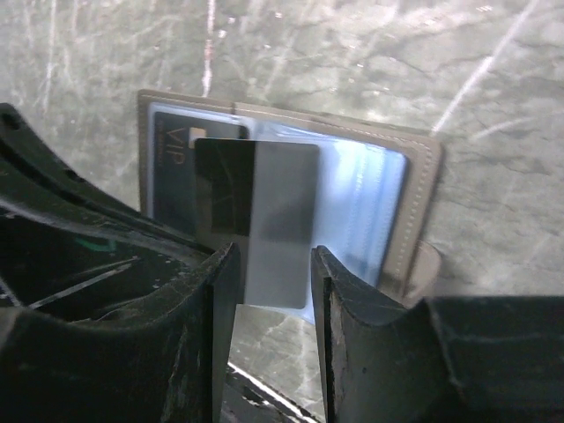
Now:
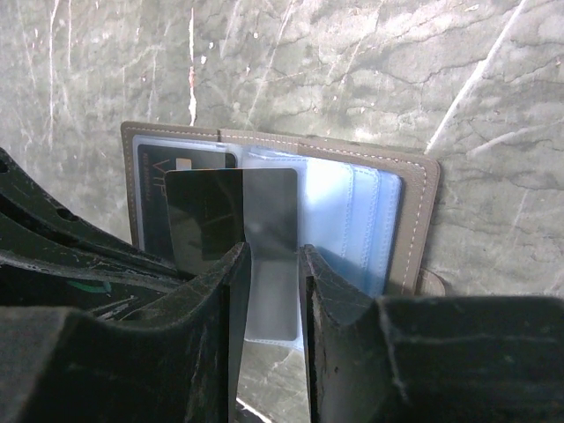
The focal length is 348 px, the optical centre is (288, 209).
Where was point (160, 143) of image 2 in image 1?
[176, 111]
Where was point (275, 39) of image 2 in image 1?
[297, 20]
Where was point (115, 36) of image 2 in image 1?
[129, 2]
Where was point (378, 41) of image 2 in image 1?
[397, 31]
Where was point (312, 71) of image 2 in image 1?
[331, 54]
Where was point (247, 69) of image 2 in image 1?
[266, 46]
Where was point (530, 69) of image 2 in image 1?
[529, 67]
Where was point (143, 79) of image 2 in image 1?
[156, 48]
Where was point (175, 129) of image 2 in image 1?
[191, 99]
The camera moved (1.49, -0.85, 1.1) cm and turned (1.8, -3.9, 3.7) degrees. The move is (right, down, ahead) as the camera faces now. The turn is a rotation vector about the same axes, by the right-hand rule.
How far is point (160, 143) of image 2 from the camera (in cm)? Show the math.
Same point in image 1: (176, 111)
Lens distortion: small
Without the rotation = (176, 111) rotated by (-1.8, 3.9, -3.7) degrees = (197, 131)
Parallax in x = 197 - 160 = 37 px
Pixels from centre = 197 - 288 = -91 px
Depth = (focal length * move right - pixels from centre * move ahead) / parallax = (348 * 1.49 - (-91) * 1.1) / 37 = (518.52 - (-100.1)) / 37 = 618.62 / 37 = 16.7 cm
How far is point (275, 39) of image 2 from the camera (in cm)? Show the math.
Same point in image 1: (297, 20)
Lens distortion: small
Without the rotation = (297, 20) rotated by (-1.8, 3.9, -3.7) degrees = (309, 32)
Parallax in x = 309 - 275 = 34 px
Pixels from centre = 309 - 288 = 21 px
Depth = (focal length * move right - pixels from centre * move ahead) / parallax = (348 * 1.49 - 21 * 1.1) / 34 = (518.52 - 23.1) / 34 = 495.42 / 34 = 14.6 cm
